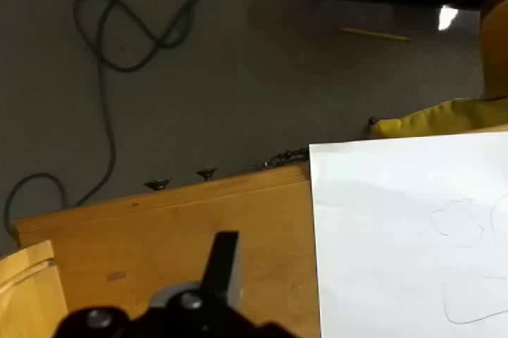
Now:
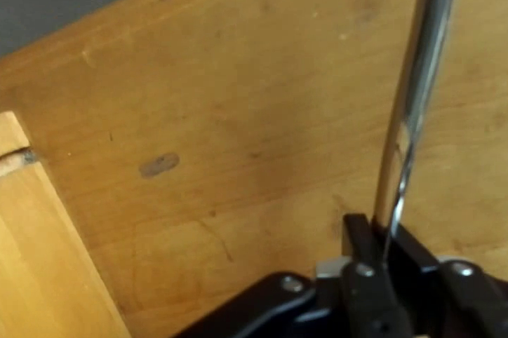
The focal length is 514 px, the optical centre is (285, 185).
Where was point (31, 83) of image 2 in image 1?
[63, 229]
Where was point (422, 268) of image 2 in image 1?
on the gripper
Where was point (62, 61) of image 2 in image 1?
[81, 222]
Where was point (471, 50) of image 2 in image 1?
[251, 249]
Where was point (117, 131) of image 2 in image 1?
[99, 257]
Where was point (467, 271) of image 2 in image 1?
on the gripper
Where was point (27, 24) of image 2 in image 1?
[16, 134]
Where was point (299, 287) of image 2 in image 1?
on the gripper
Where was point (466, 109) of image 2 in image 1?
[249, 272]
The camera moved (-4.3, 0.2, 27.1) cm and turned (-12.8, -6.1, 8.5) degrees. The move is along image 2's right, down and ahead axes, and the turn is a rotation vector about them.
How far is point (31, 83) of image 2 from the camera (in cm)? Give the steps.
In image 1: (63, 229)
Lens distortion: small
With the camera's turn undone = (63, 229) rotated by (12.8, 6.1, -8.5) degrees = (126, 142)
Disparity in x = 126 - 31 = 95 px
Pixels from centre = 126 - 285 = -159 px
Depth = (focal length * move right - pixels from centre * move ahead) / disparity = (514 * (-4.3) - (-159) * 27.1) / 95 = (-2210.2 - (-4308.9)) / 95 = 2098.7 / 95 = 22.1 cm
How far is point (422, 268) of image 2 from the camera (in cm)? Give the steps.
In image 1: it moves with the camera, so can't triangulate
Estimated depth ~ 13.0 cm
